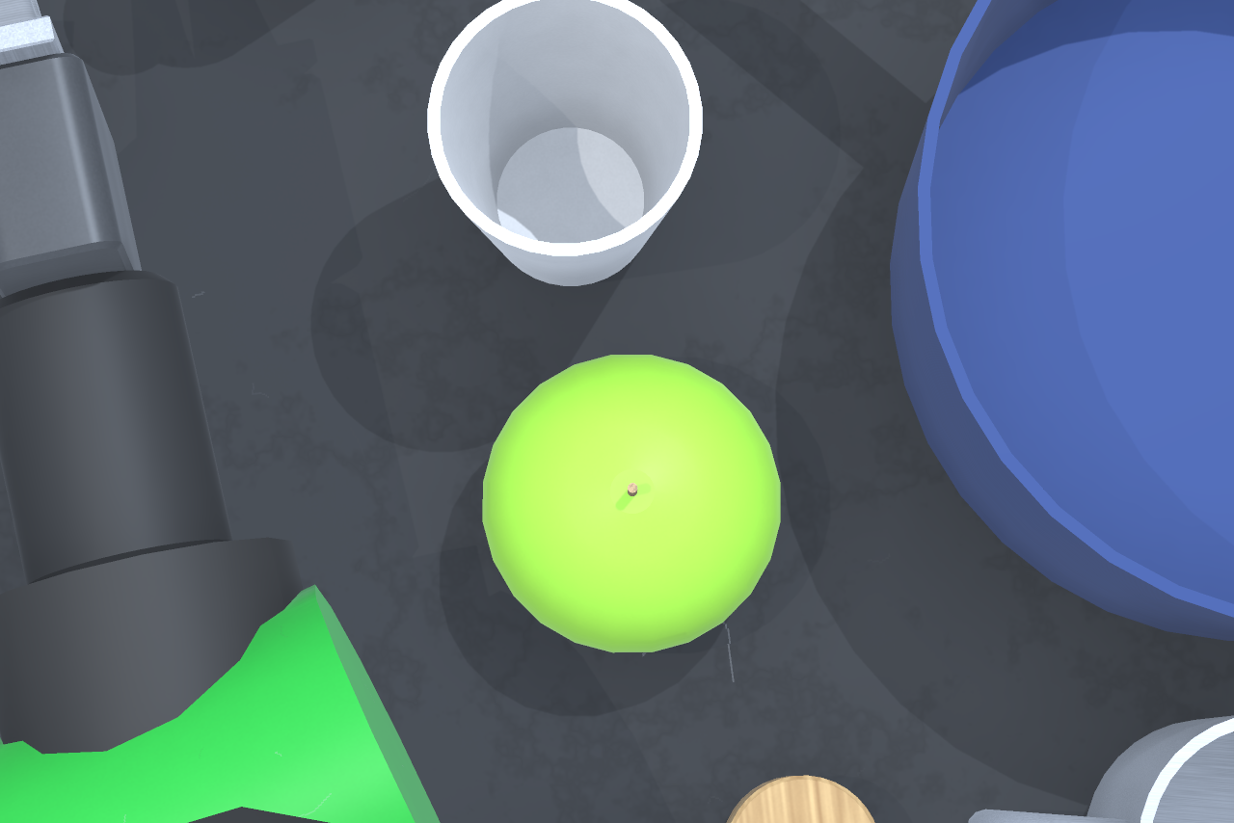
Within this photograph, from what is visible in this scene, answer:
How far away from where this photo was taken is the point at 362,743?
0.70 metres

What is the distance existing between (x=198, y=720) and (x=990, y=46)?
1.009 ft

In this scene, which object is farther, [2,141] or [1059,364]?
[1059,364]

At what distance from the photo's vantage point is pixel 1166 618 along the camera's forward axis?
0.85 m

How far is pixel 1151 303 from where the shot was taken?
899 millimetres

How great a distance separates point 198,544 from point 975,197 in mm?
273

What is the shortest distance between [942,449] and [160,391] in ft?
0.76

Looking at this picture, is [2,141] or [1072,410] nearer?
[2,141]

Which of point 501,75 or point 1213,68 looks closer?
point 501,75

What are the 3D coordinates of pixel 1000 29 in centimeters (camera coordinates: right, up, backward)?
(10.2, 10.2, -87.7)

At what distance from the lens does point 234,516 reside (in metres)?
0.90

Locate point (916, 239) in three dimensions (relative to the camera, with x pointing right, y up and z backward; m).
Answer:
(0.072, 0.042, -0.799)

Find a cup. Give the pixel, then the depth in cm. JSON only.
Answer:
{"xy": [565, 132], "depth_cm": 90.4}

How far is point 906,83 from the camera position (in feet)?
2.99

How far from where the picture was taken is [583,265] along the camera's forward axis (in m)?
0.83

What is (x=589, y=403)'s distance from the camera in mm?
835

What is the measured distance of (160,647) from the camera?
71.8 centimetres

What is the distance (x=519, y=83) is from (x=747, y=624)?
16.0 centimetres
